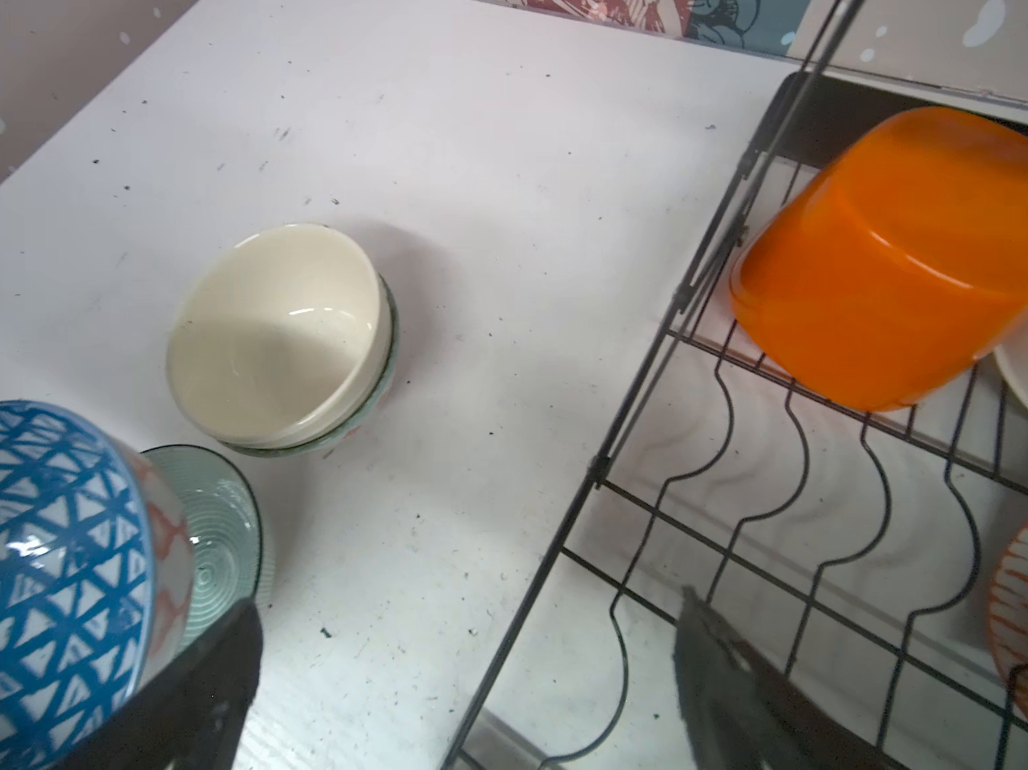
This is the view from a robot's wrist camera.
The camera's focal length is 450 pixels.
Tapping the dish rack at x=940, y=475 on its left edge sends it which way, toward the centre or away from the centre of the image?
Away from the centre.
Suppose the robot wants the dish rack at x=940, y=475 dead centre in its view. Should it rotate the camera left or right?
Right.
